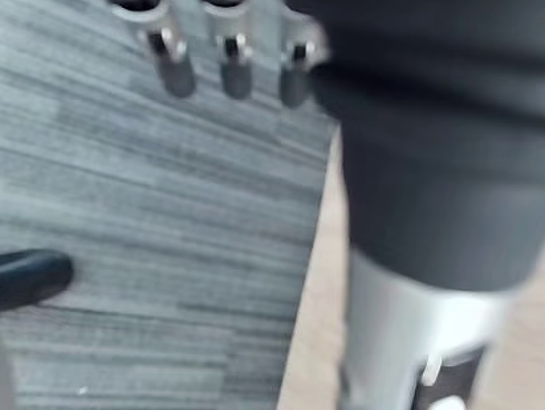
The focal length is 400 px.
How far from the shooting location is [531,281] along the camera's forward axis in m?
0.35

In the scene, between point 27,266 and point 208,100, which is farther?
point 208,100

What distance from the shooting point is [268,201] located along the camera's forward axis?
0.67 meters

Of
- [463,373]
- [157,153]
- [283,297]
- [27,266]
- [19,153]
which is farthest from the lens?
[283,297]

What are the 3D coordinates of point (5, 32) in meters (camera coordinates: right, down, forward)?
(-0.342, -0.222, 0.517)

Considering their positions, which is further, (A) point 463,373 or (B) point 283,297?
(B) point 283,297

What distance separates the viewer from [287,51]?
122 mm

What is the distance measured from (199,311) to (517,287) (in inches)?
23.44

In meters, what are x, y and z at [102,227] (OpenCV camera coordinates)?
(-0.229, 0.028, 0.561)

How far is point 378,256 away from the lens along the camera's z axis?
2.42 inches

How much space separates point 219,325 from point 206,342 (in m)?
0.03

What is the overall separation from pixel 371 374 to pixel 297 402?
2.028 ft

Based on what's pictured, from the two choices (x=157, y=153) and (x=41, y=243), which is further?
(x=157, y=153)

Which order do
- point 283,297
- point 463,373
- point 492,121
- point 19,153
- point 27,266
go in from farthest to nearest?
point 283,297 → point 19,153 → point 27,266 → point 463,373 → point 492,121

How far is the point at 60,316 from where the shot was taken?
1.762 ft

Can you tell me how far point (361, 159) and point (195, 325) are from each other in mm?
599

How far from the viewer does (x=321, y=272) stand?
674 mm

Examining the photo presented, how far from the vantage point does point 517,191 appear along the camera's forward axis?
45 millimetres

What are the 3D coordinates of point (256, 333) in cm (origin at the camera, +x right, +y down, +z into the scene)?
(-2.4, 20.1, 65.4)

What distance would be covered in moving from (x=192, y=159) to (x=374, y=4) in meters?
0.59

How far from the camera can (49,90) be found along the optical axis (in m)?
0.54

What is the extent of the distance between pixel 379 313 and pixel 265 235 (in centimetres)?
60.3

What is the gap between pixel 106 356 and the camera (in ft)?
1.83
